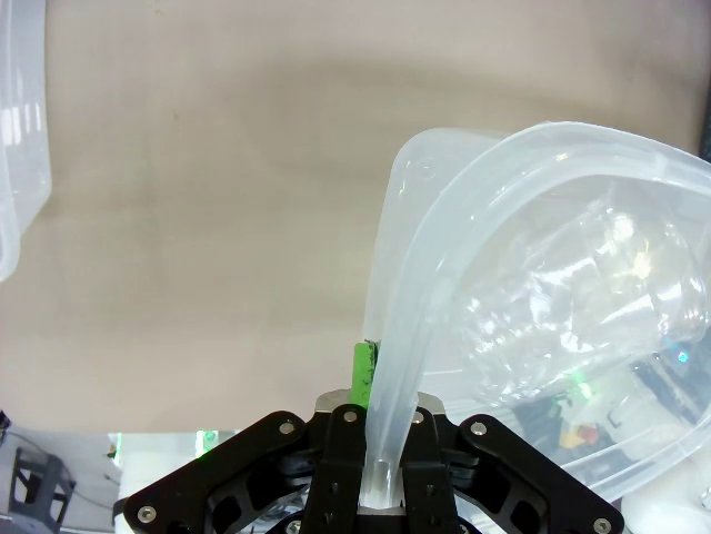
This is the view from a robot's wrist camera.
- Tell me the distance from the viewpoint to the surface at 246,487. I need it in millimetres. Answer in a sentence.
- The z-distance from the camera to the surface at 246,487 is 88mm.
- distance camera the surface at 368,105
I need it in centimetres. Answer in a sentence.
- The surface at 368,105 is at a depth of 27.7cm.
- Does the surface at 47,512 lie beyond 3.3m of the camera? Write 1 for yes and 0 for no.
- 0
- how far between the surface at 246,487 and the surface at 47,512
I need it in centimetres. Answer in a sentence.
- Going straight from the surface at 246,487 to the surface at 47,512 covers 244.0cm.
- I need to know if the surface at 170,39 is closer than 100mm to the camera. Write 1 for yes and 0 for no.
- 0
